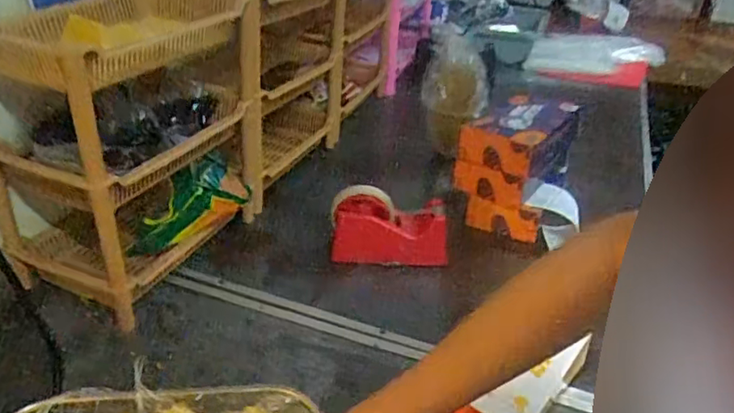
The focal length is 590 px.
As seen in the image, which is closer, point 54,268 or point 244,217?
point 54,268

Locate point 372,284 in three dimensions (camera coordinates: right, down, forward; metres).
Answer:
(0.007, 0.109, 0.829)

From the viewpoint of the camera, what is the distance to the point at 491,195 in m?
0.88

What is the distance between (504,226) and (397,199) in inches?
11.08

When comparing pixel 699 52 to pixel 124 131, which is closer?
pixel 124 131

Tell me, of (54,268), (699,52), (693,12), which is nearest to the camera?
(54,268)

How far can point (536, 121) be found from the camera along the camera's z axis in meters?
0.88

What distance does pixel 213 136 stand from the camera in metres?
0.74

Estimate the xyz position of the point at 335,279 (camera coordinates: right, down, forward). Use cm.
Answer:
(-4.4, 10.2, 82.4)

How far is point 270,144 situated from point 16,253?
49.5 centimetres

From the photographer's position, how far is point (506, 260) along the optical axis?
0.87 metres

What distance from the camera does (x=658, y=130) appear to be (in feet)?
5.64

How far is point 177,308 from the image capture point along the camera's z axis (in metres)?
0.71

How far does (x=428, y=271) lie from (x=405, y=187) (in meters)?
0.31

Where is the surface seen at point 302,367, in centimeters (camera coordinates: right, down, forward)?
(-7.2, 18.0, 65.7)

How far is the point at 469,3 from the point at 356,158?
774 mm

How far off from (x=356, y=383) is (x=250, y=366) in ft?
0.39

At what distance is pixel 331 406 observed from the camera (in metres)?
0.62

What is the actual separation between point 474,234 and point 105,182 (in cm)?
54.6

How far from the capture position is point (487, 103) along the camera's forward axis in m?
1.09

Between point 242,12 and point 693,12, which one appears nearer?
point 242,12

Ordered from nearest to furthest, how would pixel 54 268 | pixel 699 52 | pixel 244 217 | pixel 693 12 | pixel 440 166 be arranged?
1. pixel 54 268
2. pixel 244 217
3. pixel 440 166
4. pixel 699 52
5. pixel 693 12

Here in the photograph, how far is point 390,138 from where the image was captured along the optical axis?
1187 millimetres
